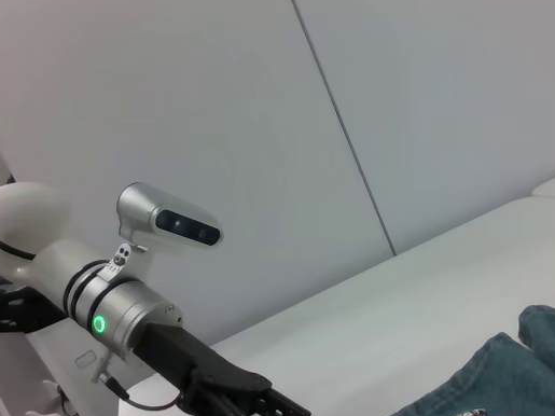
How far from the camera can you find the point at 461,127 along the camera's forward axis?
876mm

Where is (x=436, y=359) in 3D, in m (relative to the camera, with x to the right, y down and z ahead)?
(0.132, 0.125, 0.535)

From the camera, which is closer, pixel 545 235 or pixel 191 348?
pixel 191 348

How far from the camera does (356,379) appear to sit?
1.837 feet

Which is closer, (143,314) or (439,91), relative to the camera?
(143,314)

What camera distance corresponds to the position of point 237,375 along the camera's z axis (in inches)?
18.57

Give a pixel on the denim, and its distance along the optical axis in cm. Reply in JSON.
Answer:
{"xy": [552, 392], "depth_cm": 39.1}

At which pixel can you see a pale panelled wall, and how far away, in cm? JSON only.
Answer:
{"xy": [379, 92], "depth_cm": 85.2}

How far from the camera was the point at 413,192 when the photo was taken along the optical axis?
87.2 cm

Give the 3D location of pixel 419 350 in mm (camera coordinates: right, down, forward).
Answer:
(124, 125, 564)

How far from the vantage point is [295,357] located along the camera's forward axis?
0.666 metres

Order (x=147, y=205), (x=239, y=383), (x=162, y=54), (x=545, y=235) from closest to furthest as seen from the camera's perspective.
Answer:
(x=239, y=383) → (x=147, y=205) → (x=545, y=235) → (x=162, y=54)

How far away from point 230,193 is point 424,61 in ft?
1.011

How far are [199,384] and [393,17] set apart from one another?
0.577m

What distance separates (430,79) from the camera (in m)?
0.863

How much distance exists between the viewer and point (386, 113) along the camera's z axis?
0.857 m

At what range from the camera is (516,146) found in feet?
2.927

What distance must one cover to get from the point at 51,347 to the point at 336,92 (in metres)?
1.033

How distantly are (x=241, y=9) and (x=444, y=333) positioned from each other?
468 mm
